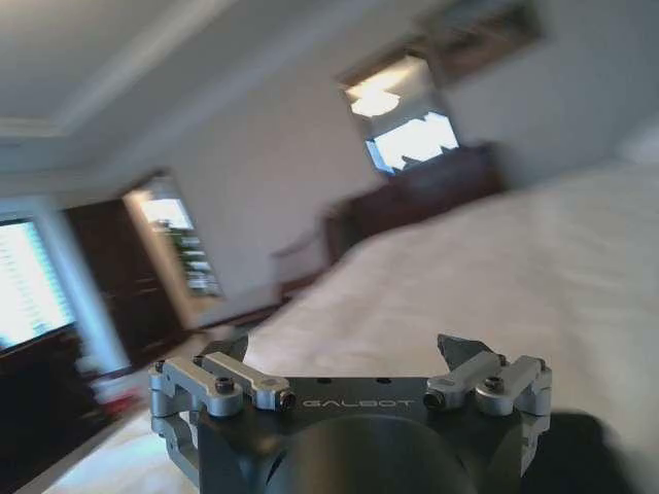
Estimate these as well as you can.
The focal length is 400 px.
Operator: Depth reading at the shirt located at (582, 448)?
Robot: 0.25 meters
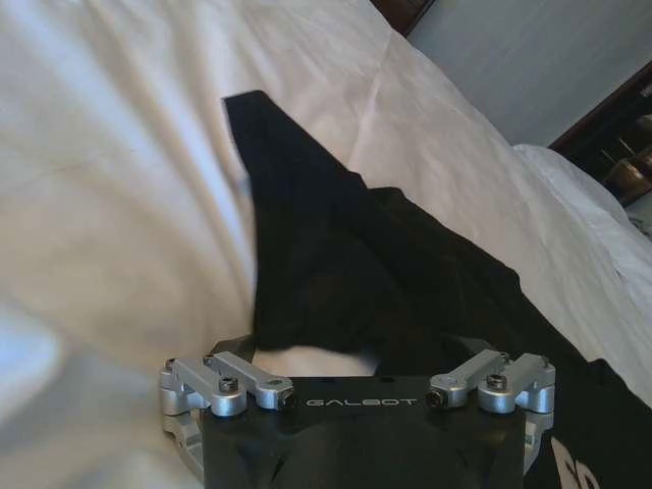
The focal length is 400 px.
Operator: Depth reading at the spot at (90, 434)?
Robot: 0.12 meters
